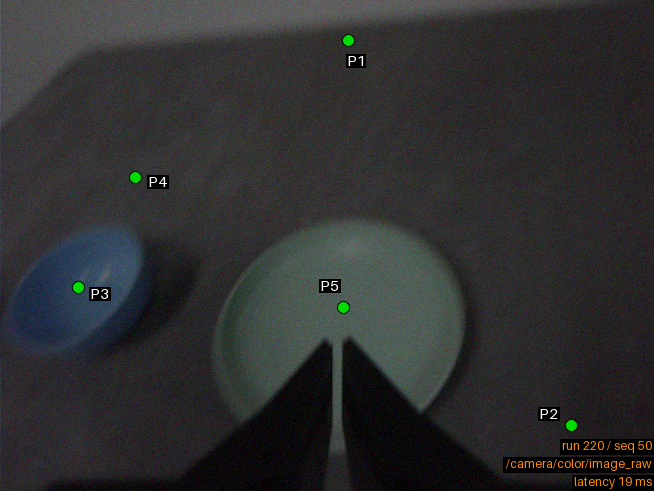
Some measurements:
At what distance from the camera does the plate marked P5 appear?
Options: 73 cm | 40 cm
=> 40 cm
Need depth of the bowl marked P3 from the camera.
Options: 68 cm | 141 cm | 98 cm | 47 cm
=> 47 cm
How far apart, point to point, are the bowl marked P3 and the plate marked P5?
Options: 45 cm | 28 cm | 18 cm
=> 28 cm
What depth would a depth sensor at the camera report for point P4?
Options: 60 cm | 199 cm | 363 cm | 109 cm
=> 60 cm
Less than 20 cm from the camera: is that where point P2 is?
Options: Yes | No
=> No
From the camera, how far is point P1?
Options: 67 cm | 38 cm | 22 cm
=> 67 cm
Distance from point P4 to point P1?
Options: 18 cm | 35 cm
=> 35 cm
